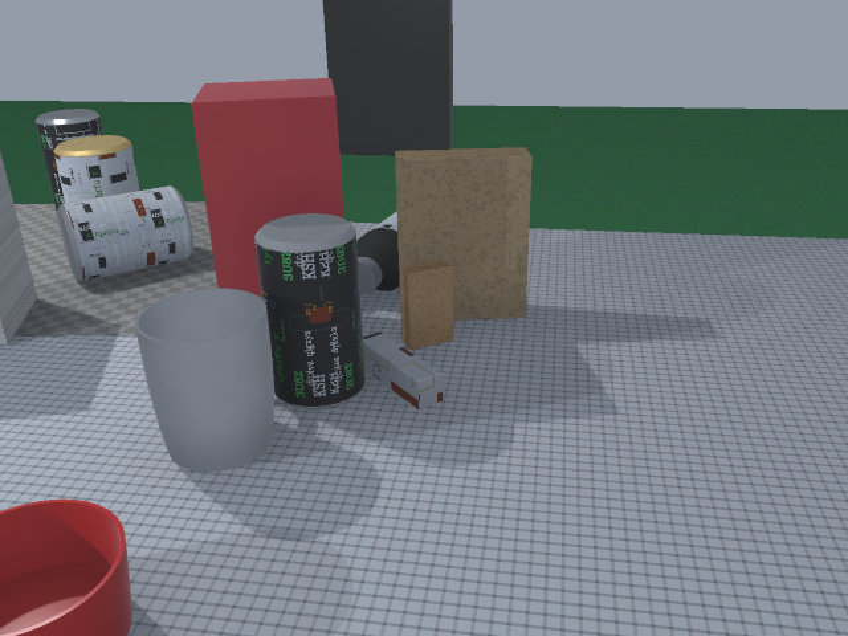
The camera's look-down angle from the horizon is 26 degrees.
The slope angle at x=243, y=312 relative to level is 90 degrees.
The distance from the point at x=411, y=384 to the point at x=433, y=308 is 92 mm.
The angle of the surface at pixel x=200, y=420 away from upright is 3 degrees.
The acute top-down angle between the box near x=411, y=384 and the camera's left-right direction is 55 degrees.
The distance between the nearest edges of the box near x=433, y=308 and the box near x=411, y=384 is 25 mm.
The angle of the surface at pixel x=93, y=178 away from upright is 0 degrees.
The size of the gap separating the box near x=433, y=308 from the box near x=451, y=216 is 21 mm.
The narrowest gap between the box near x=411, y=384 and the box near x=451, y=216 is 64 mm.
